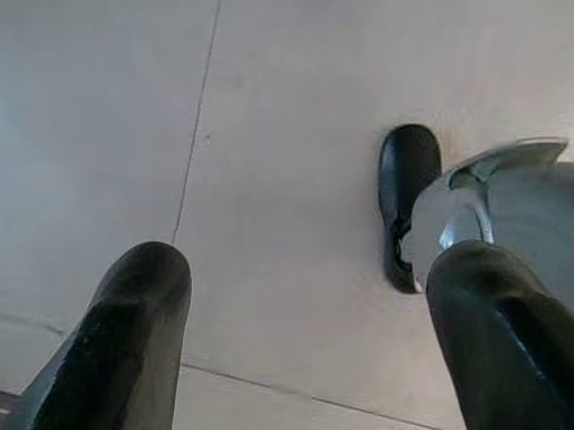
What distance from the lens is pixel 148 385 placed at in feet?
0.218

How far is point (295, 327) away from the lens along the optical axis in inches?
25.05

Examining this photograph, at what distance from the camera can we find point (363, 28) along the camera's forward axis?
0.593 m

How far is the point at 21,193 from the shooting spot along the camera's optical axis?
2.114 feet

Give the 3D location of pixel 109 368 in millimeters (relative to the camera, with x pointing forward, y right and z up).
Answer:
(60, -21, -18)

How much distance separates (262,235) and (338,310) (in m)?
0.130

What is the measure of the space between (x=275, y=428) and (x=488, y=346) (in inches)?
24.56

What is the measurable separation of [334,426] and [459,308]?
0.611m

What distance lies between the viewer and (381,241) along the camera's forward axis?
616 millimetres

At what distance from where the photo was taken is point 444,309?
9.4 centimetres

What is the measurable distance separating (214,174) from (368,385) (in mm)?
324

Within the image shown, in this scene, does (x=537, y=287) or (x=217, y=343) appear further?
(x=217, y=343)

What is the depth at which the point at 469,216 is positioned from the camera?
250 mm

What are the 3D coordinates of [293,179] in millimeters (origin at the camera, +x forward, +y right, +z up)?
(616, 7, 41)

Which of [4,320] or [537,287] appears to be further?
[4,320]

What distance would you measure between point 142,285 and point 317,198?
540mm

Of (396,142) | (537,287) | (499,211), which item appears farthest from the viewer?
(396,142)

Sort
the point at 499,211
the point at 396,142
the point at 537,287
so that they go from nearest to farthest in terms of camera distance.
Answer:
1. the point at 537,287
2. the point at 499,211
3. the point at 396,142

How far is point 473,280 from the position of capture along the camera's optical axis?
8.5 cm

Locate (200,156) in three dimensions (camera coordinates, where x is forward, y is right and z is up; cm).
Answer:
(62.1, -10.3, 6.9)

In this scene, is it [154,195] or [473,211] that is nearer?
[473,211]

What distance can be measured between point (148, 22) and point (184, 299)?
58.1 cm

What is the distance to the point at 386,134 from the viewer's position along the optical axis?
0.603 meters
